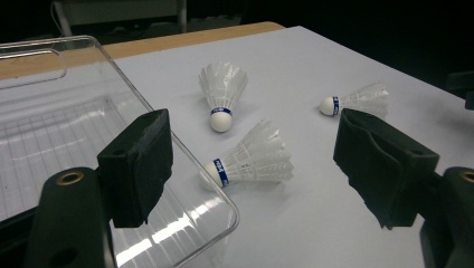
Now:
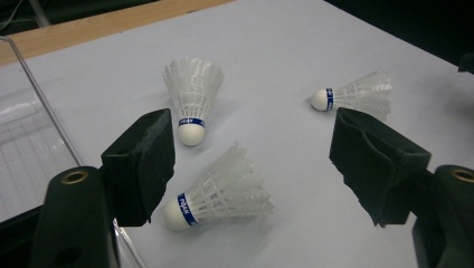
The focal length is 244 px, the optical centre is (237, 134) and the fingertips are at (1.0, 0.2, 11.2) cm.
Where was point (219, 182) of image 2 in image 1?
[249, 147]
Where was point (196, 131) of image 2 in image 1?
[226, 118]
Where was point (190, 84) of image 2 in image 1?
[223, 81]
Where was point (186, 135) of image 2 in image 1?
[217, 121]
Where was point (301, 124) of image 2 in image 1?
[311, 124]
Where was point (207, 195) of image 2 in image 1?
[238, 159]
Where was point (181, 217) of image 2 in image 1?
[216, 175]
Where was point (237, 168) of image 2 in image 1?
[264, 134]
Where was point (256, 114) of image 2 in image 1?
[273, 114]
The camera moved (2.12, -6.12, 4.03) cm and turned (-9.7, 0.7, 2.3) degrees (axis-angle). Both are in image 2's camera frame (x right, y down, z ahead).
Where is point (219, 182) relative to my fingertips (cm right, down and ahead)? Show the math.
Match in image 1: (249, 147)
Lens distortion: small
Corrected for the turn = (249, 147) rotated by (9.7, -0.7, -2.3) degrees = (246, 105)
Parallax in y = 105 − 182 = -77 px
Pixels from centre = 105 − 134 = -29 px
Depth = (focal length × move down − pixels from centre × move ahead) / parallax = (244 × (-6.12) − (-29) × 4.03) / (-77) = (-1493.28 − (-116.87)) / (-77) = -1376.41 / (-77) = 17.9 cm
Right of the camera = (x − centre x) × depth / focal length = (219 − 237) × 17.9 / 244 = -1.3 cm
Down from the camera = (y − centre y) × depth / focal length = (182 − 134) × 17.9 / 244 = 3.5 cm
From the fingertips = (right, down, depth) − fingertips = (-1.3, 3.5, 17.9) − (1.0, 0.2, 11.2) = (-2.3, 3.3, 6.7) cm
Between the fingers? no
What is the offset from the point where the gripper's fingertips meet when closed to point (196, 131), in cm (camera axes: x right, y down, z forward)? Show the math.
Match in image 1: (226, 118)
Lens distortion: small
Corrected for the turn = (226, 118) rotated by (9.7, -0.7, -2.3) degrees = (221, 76)
Parallax in y = 76 − 131 = -55 px
Pixels from centre = 76 − 134 = -58 px
Depth = (focal length × move down − pixels from centre × move ahead) / parallax = (244 × (-6.12) − (-58) × 4.03) / (-55) = (-1493.28 − (-233.74)) / (-55) = -1259.54 / (-55) = 22.9 cm
Right of the camera = (x − centre x) × depth / focal length = (196 − 237) × 22.9 / 244 = -3.8 cm
Down from the camera = (y − centre y) × depth / focal length = (131 − 134) × 22.9 / 244 = -0.3 cm
From the fingertips = (right, down, depth) − fingertips = (-3.8, -0.3, 22.9) − (1.0, 0.2, 11.2) = (-4.8, -0.5, 11.7) cm
Between the fingers? no
